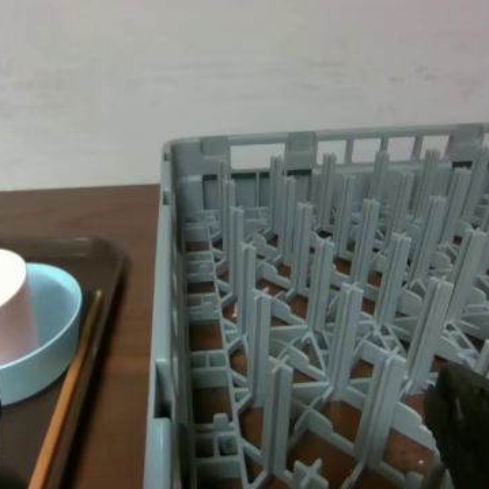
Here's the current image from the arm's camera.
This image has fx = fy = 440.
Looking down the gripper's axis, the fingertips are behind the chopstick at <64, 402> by 13.9cm.
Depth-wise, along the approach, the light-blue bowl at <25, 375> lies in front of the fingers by 14.7cm.
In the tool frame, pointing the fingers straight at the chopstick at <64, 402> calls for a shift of 9.1cm to the left and 13.8cm down.
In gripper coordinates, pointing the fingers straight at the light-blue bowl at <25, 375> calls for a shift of 11.7cm to the left and 12.3cm down.
